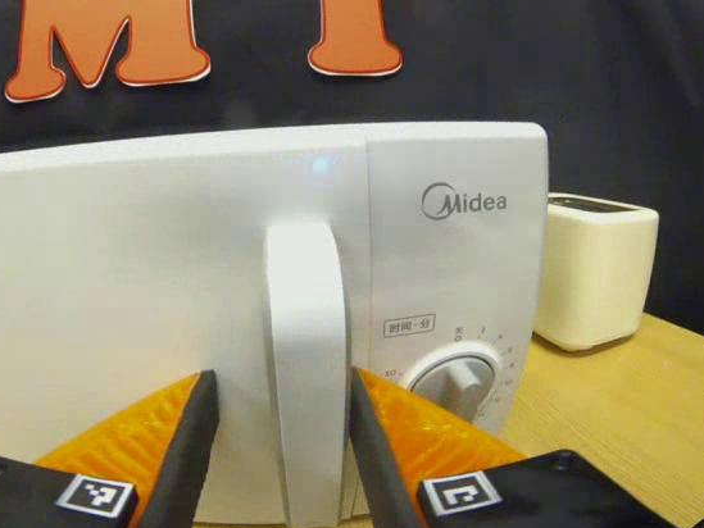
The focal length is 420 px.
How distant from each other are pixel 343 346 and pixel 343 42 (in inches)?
23.58

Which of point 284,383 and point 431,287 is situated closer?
point 284,383

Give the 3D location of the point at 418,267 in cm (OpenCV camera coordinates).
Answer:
(2.3, 0.2, 13.7)

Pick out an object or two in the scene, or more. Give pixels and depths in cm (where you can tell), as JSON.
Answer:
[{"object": "wooden worktop", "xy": [657, 427]}, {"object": "round timer knob", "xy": [458, 381], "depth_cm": 14.6}, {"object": "white microwave oven", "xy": [67, 286], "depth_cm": 11.6}, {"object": "cream toaster", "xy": [596, 272], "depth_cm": 34.0}]

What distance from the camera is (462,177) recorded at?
0.427 feet

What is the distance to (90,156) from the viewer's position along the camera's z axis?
0.11 meters

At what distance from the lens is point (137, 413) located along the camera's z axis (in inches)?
4.21

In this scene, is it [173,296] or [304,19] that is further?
[304,19]

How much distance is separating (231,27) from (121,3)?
0.657 feet

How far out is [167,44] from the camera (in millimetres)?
504

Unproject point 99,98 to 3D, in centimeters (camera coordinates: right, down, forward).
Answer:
(-39.8, -29.4, 51.2)

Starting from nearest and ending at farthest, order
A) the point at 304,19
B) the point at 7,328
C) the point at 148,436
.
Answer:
the point at 148,436
the point at 7,328
the point at 304,19

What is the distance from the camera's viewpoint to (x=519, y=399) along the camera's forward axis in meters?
0.33

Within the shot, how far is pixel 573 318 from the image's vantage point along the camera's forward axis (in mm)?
362

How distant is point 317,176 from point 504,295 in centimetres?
8.6

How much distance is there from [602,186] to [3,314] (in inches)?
31.75

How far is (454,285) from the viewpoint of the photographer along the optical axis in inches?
5.60

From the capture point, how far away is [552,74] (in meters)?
0.56
